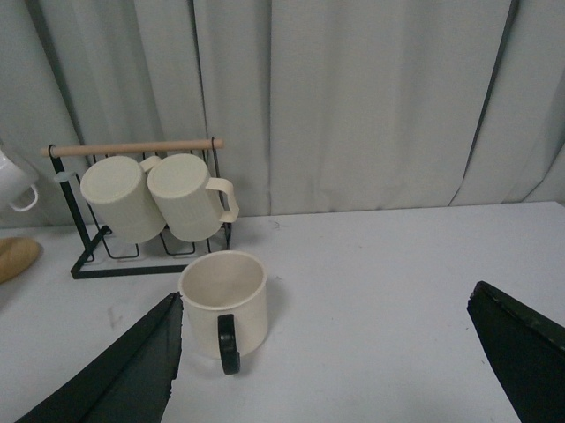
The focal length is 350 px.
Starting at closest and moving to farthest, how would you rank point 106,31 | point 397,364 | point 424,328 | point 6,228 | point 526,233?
point 397,364
point 424,328
point 106,31
point 526,233
point 6,228

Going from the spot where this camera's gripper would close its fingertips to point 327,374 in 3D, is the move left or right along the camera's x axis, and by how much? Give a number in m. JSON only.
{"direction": "right", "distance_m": 0.039}

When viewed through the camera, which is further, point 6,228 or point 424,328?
point 6,228

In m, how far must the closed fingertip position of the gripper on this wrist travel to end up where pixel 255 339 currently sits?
0.312

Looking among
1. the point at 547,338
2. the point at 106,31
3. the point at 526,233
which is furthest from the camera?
the point at 526,233

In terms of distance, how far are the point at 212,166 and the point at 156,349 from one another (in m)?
0.456

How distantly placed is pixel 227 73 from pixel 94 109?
0.688 feet

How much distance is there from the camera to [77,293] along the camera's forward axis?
0.489 m

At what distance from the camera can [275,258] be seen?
1.781 ft

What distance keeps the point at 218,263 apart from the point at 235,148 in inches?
8.38

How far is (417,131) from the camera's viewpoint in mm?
556

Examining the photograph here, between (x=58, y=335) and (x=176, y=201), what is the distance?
21.9 centimetres

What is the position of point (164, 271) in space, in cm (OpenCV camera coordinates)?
(-17.5, 8.3, 51.9)

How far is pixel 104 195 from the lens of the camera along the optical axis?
0.415 metres

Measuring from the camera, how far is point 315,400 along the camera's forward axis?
0.346 meters

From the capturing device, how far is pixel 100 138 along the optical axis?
0.544 metres

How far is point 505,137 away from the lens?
566 mm

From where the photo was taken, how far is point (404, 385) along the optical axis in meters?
0.356

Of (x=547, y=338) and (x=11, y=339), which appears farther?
(x=11, y=339)

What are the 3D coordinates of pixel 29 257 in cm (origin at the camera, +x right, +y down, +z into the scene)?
(-39.9, 6.6, 54.8)

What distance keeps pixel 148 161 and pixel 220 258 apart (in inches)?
6.43

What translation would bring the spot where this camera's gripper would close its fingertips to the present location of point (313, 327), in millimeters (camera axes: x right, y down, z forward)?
(29, 113, 325)

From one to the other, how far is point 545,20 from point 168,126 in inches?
21.11

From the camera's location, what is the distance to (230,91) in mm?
499

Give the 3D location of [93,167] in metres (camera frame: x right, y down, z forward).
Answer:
(-0.235, -0.059, 0.433)

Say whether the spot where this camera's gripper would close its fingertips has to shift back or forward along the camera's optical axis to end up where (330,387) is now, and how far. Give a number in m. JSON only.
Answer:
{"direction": "forward", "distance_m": 0.257}

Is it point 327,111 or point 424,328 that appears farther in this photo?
point 327,111
